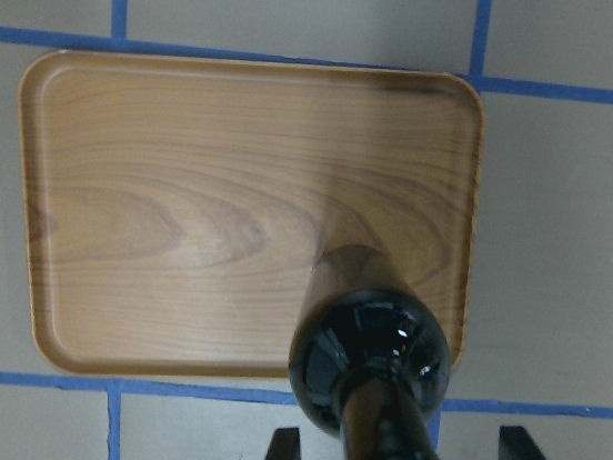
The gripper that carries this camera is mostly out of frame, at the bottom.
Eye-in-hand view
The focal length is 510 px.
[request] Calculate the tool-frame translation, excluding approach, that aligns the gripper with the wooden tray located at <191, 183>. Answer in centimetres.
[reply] left: 12.9 cm / up: 9.5 cm
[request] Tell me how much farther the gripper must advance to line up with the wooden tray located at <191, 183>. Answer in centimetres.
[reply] approx. 21.0 cm
